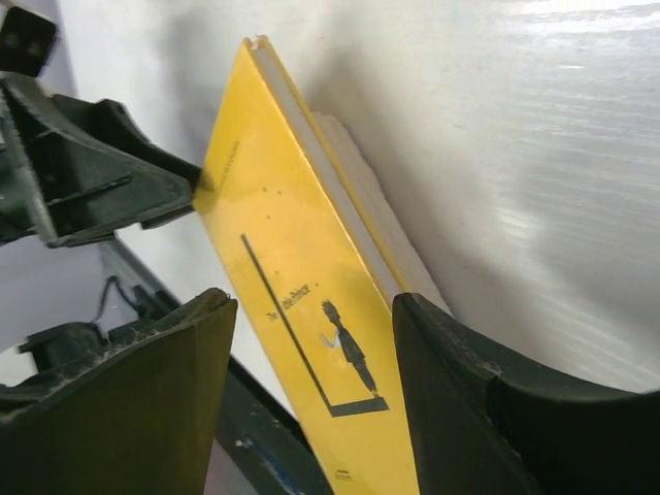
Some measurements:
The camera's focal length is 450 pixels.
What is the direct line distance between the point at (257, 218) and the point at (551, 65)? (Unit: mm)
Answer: 141 millimeters
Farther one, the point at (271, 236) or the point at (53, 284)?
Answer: the point at (53, 284)
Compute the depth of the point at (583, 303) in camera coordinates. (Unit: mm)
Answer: 153 millimeters
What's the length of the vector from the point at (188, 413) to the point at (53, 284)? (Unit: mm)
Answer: 773 millimeters
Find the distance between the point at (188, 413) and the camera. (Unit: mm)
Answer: 97 millimeters
